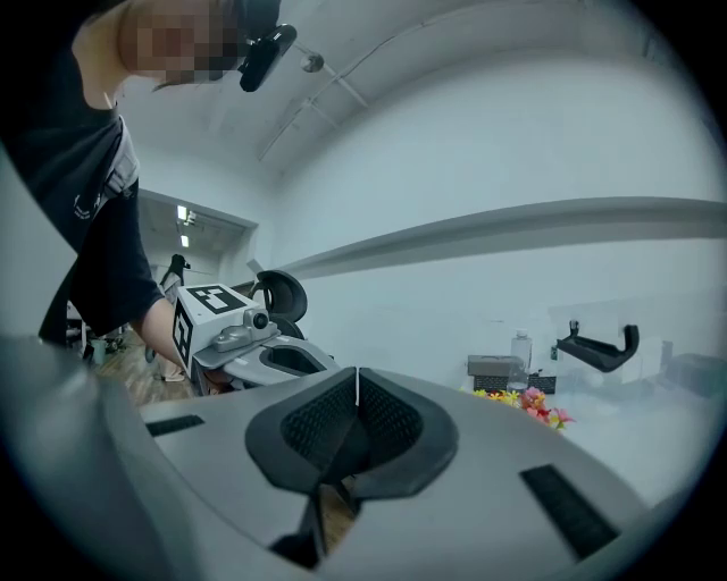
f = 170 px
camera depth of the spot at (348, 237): 1.23 m
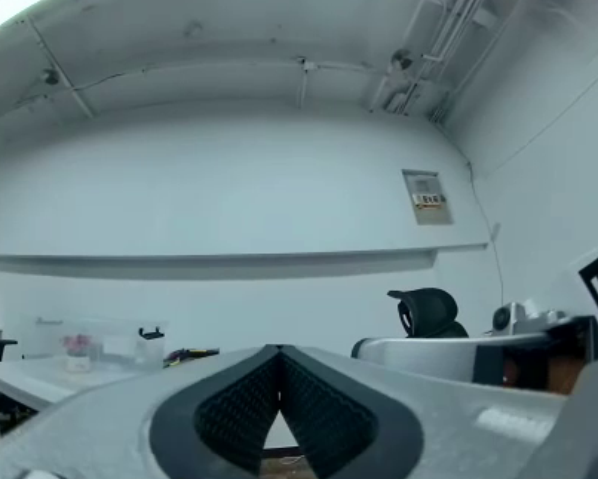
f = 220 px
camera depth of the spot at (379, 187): 1.85 m
